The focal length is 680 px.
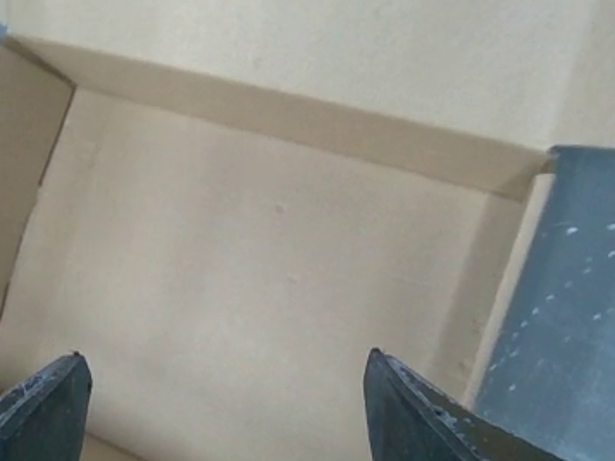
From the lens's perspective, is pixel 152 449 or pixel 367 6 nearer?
pixel 367 6

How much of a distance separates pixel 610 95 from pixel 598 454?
14.8 cm

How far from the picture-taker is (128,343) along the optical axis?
0.346 metres

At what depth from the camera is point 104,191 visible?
0.361 meters

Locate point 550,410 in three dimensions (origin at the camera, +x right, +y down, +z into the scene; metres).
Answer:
(0.103, 0.077, 0.292)

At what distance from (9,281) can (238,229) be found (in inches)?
5.52

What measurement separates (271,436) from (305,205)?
0.370ft

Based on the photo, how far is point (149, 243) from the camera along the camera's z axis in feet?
1.149

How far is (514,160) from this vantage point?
0.873ft

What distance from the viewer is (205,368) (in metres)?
0.333

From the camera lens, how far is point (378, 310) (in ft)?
1.036

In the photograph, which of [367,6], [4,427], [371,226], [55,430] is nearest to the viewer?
[4,427]

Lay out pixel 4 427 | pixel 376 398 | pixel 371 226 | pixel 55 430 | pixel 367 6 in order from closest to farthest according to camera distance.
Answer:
pixel 4 427 < pixel 55 430 < pixel 376 398 < pixel 367 6 < pixel 371 226

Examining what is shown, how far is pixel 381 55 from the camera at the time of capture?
26.2cm

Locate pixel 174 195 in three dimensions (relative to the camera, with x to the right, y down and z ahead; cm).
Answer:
(-7.0, -1.8, 35.0)

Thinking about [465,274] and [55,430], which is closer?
[55,430]

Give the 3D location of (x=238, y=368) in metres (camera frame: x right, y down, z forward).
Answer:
(-0.034, 0.069, 0.329)

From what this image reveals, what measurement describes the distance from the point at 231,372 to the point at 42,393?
0.221 meters

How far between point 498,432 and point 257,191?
0.247 meters

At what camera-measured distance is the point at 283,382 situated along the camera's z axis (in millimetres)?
322

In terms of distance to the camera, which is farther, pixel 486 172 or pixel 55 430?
pixel 486 172

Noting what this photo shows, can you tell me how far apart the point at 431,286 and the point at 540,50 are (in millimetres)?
113

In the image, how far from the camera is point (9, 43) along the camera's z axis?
322 millimetres
